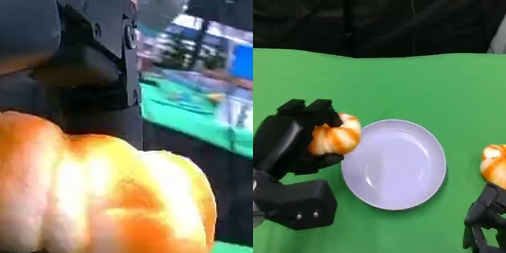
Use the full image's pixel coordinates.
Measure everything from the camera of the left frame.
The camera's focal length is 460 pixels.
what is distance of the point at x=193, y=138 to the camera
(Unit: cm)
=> 96.5
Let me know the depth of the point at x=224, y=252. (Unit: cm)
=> 51.2
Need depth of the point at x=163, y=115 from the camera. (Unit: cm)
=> 95.2
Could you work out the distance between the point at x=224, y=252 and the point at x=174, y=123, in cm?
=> 46.4
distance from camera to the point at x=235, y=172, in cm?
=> 98.2
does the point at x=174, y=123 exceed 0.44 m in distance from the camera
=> Yes
